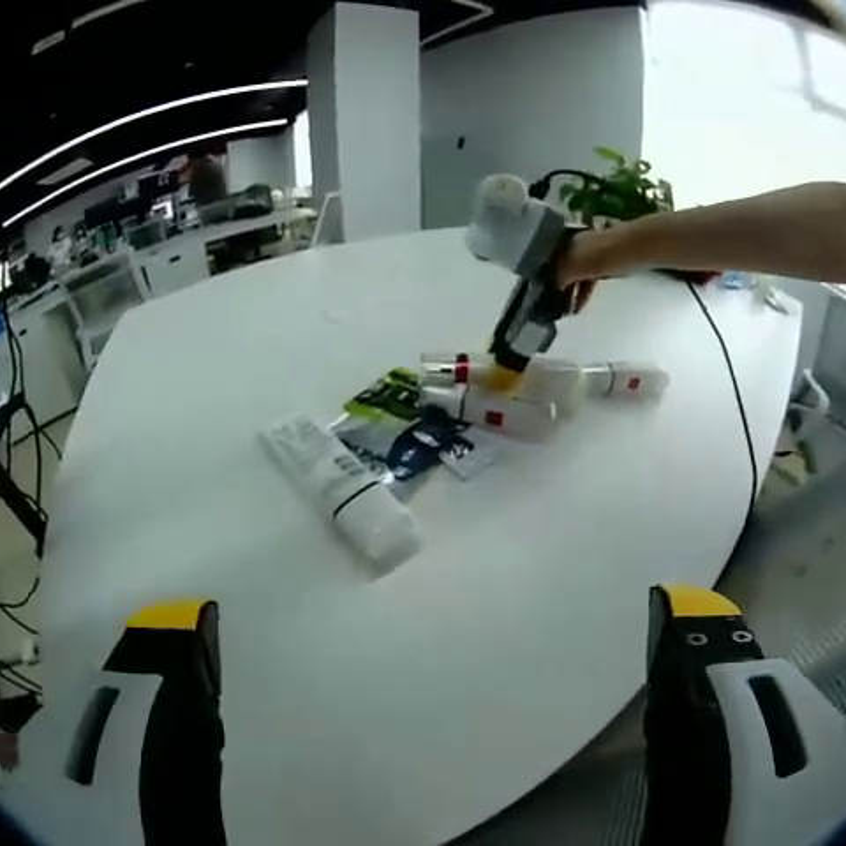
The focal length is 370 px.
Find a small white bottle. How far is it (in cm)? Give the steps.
Position in the image: (314, 459)
Opposite edges: (321, 508), (365, 467)
Apparent size = sqrt((365 - 321)^2 + (508 - 467)^2) = 60 px
Physical size ≈ 4.2 cm
Distance = focal length * physical size / apparent size = 370 * 4.2 / 60 = 25.9 cm
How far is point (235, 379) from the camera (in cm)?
42.1
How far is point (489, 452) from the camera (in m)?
0.313
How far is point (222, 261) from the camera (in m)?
2.751
